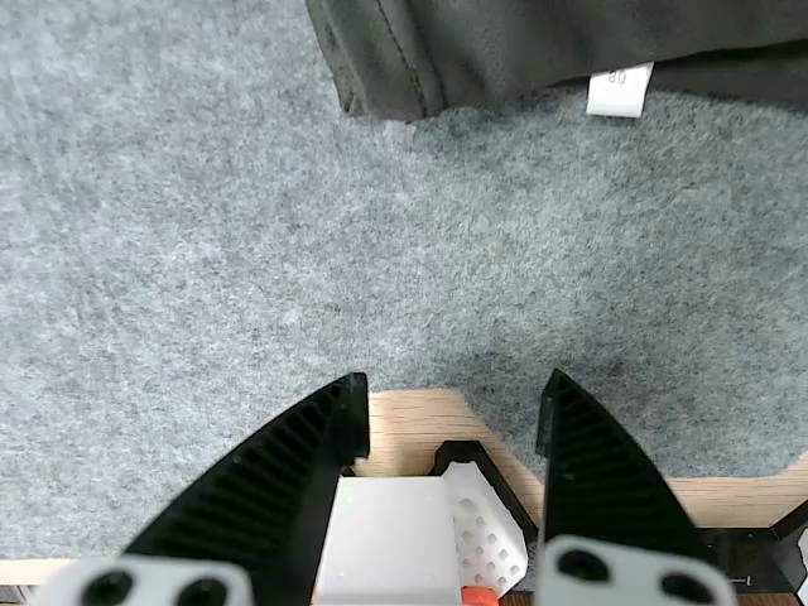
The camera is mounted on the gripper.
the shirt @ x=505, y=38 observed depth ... 6 inches
